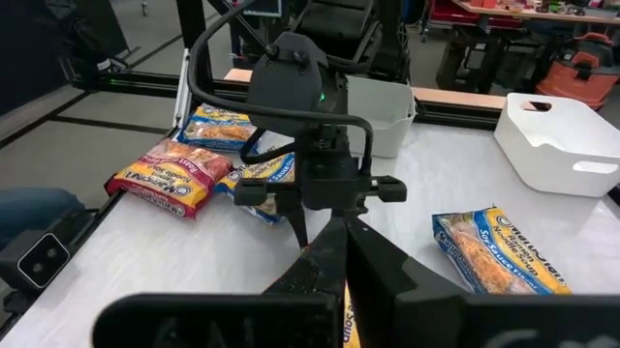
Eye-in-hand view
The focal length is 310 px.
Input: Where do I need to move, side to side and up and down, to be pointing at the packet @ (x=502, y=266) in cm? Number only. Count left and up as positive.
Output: (-19.2, -15.1)
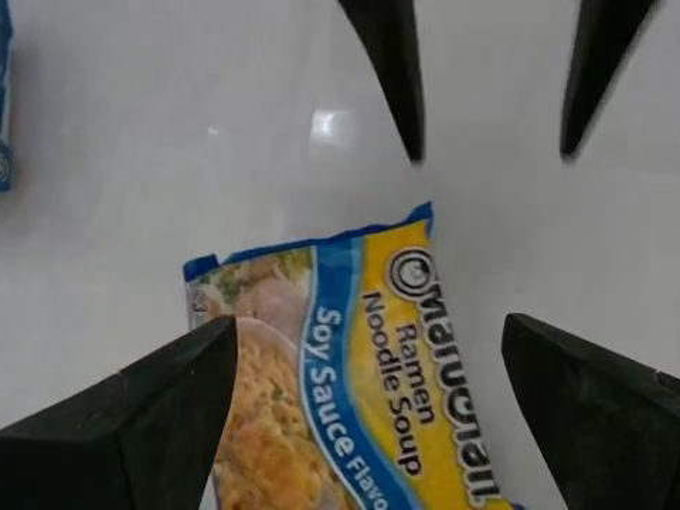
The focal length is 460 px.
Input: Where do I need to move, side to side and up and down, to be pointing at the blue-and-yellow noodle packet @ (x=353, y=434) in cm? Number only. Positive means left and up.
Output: (0.4, -6.4)
